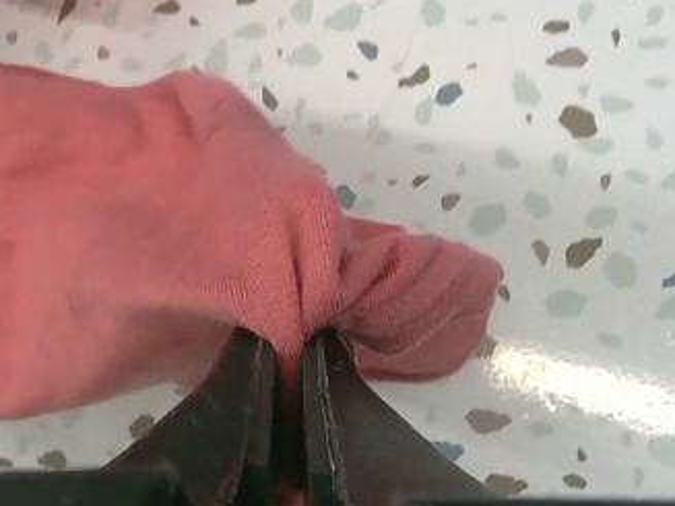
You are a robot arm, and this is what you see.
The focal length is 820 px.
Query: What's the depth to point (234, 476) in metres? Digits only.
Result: 0.078
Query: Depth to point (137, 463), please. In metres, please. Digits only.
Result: 0.081
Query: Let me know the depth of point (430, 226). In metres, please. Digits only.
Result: 0.430
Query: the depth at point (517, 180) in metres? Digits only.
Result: 0.427
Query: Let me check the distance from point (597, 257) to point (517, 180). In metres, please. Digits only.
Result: 0.057
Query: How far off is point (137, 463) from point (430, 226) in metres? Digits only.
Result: 0.358
